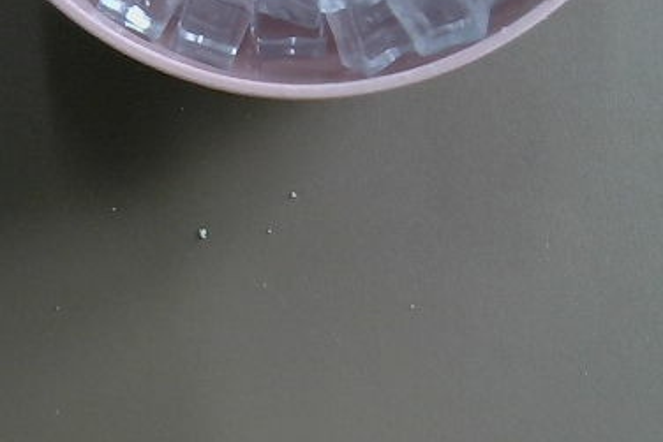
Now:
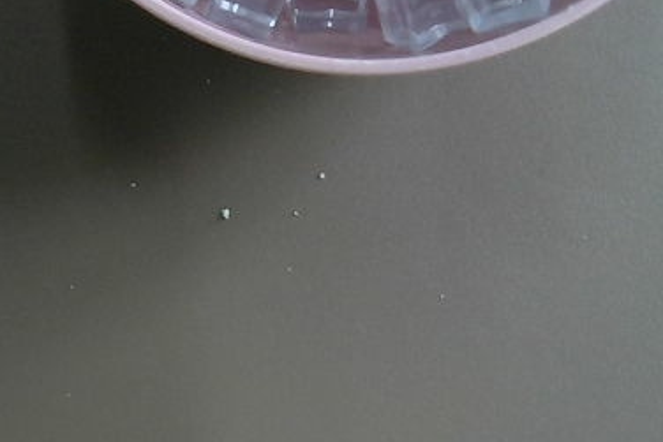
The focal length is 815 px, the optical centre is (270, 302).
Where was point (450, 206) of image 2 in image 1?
[417, 220]
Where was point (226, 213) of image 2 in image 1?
[203, 234]
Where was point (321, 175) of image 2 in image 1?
[293, 194]
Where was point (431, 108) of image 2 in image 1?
[395, 127]
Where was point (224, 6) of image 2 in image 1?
[189, 37]
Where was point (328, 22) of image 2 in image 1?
[290, 49]
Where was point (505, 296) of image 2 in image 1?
[473, 304]
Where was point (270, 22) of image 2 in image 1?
[232, 51]
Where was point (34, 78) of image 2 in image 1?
[17, 110]
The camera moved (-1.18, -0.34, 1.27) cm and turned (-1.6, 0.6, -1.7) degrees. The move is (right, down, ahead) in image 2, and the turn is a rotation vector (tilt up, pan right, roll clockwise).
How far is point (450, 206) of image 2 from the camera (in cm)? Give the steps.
In image 1: (417, 220)
Lens distortion: small
Corrected for the turn = (417, 220) rotated by (1.6, -0.6, 1.7) degrees = (411, 201)
Parallax in x = 411 - 450 = -39 px
Pixels from centre = 411 - 270 = 141 px
Depth = (focal length · move right - pixels from centre · move ahead) / parallax = (815 · (-1.18) - 141 · 1.27) / (-39) = (-961.7 - 179.07) / (-39) = -1140.77 / (-39) = 29.3 cm
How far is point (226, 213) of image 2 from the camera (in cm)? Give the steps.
In image 1: (203, 234)
Lens distortion: small
Corrected for the turn = (203, 234) rotated by (1.6, -0.6, 1.7) degrees = (197, 209)
Parallax in x = 197 - 226 = -29 px
Pixels from centre = 197 - 270 = -73 px
Depth = (focal length · move right - pixels from centre · move ahead) / parallax = (815 · (-1.18) - (-73) · 1.27) / (-29) = (-961.7 - (-92.71)) / (-29) = -868.99 / (-29) = 30.0 cm
